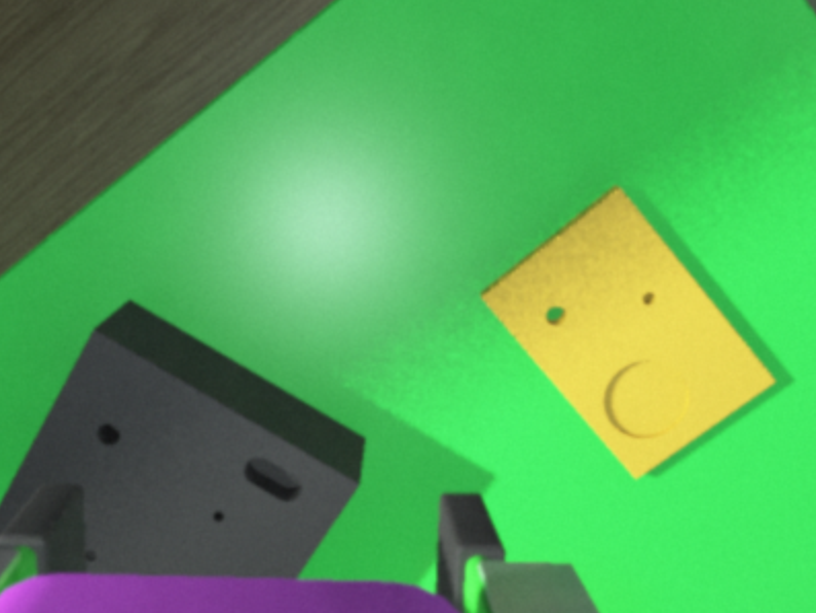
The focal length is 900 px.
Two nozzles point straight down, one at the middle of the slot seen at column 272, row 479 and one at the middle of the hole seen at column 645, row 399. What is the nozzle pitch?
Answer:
about 19.5 centimetres
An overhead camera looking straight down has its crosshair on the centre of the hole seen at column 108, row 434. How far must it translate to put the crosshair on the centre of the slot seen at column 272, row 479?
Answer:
about 8.6 centimetres
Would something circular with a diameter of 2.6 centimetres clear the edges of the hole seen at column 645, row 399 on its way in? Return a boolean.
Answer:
true
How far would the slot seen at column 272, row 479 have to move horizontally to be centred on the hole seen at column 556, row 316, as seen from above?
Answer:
about 16.1 centimetres
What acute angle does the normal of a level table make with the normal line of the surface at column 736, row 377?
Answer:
about 0°
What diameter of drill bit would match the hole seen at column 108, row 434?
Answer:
about 1.2 centimetres
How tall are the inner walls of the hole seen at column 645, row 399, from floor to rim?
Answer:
about 0.4 centimetres
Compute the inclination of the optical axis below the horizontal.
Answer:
about 75°
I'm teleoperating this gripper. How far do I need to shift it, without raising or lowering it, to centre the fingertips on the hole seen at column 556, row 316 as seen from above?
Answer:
about 11.1 centimetres
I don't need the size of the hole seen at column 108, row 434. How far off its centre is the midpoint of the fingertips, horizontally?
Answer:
about 15.5 centimetres
